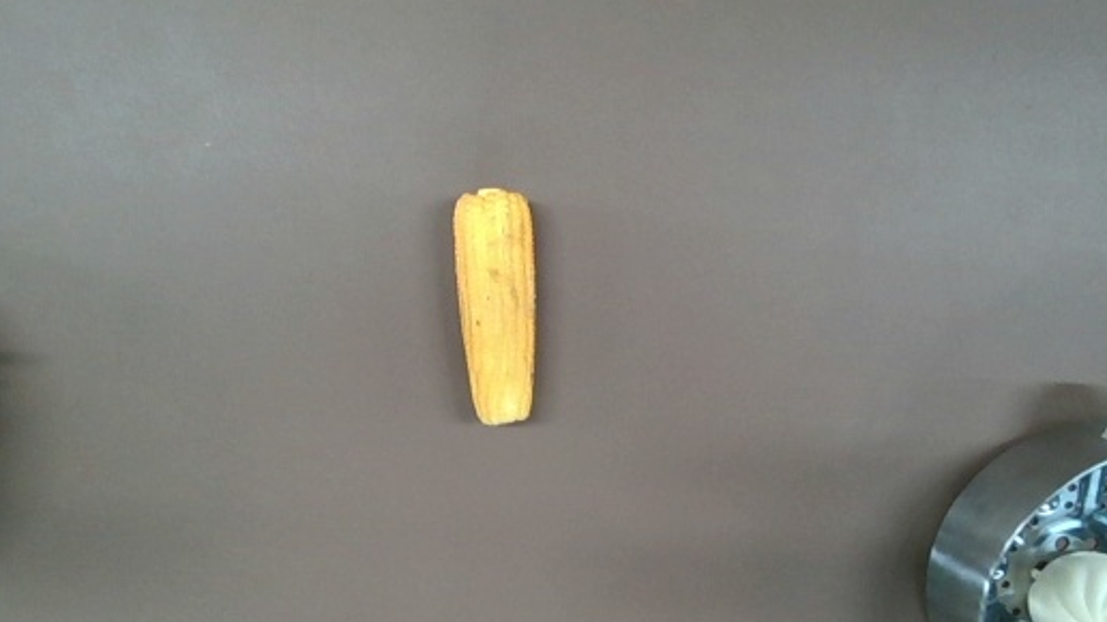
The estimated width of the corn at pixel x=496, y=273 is 0.049 m.
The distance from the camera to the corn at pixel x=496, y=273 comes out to 0.529 m.
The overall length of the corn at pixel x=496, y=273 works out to 0.151 m.
